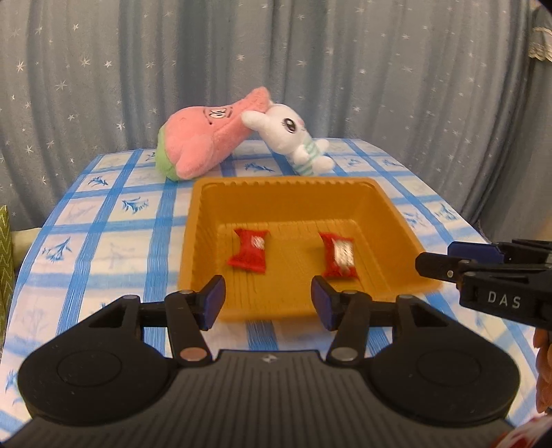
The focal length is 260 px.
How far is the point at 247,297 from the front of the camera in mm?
286

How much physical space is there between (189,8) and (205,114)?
36.7 cm

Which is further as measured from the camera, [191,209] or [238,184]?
[238,184]

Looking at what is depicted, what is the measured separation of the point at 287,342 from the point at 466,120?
45.36 inches

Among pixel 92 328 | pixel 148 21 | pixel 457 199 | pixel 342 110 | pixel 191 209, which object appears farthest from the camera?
pixel 457 199

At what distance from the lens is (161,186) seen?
1.513 ft

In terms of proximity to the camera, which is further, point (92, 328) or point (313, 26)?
point (313, 26)

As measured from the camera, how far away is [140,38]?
469 millimetres

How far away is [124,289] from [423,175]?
1206 millimetres

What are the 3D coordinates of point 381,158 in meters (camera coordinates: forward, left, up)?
(0.635, -0.302, 0.161)

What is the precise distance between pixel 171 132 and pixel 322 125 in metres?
0.442

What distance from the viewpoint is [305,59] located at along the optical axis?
0.598m

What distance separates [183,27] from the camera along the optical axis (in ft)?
1.649

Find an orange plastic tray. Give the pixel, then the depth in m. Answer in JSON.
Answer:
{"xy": [393, 214], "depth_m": 0.321}

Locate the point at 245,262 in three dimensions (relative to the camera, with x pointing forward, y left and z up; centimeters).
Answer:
(30.9, 2.9, -5.4)

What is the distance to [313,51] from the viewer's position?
1.905ft

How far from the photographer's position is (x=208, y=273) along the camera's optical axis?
0.277 m

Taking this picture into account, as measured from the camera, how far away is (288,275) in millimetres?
313
